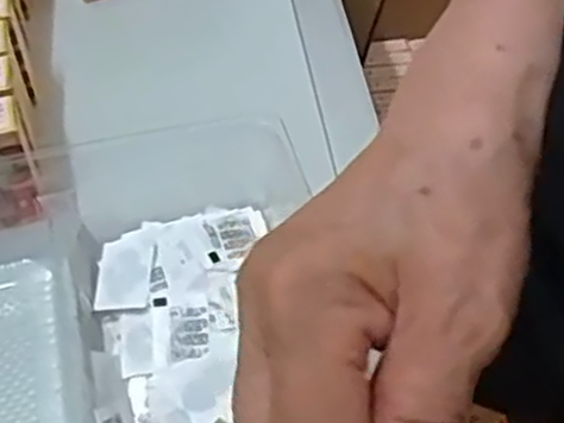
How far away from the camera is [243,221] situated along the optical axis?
0.40m

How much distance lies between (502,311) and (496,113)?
0.182 feet

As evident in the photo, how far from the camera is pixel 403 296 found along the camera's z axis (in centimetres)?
21.3

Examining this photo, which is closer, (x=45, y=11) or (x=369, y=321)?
(x=369, y=321)

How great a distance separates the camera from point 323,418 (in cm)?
21.1

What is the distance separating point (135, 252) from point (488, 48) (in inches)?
7.71

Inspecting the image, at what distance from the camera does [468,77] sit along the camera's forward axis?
0.24m

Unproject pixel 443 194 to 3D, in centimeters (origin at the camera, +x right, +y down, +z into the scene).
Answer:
(4.1, -0.4, 21.9)

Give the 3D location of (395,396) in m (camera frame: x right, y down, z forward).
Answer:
(0.028, 0.045, 0.217)

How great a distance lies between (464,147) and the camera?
0.23 meters

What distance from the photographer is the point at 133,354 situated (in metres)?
0.36

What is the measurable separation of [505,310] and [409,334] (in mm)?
24

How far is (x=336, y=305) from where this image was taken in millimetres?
209

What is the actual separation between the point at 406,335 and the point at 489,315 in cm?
2.1

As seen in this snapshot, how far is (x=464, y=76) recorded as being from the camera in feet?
0.80

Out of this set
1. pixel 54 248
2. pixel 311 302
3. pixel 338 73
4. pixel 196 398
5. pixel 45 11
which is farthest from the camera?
pixel 338 73

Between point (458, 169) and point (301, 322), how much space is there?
0.06m

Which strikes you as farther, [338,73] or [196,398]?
[338,73]

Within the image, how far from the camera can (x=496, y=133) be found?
0.750 feet

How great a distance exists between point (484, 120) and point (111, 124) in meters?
0.45

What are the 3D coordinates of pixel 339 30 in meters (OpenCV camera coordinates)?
(0.065, -0.204, 0.952)

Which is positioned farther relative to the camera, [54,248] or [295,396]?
[54,248]

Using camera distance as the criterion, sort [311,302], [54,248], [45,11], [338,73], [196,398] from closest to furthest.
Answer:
[311,302] → [196,398] → [54,248] → [45,11] → [338,73]
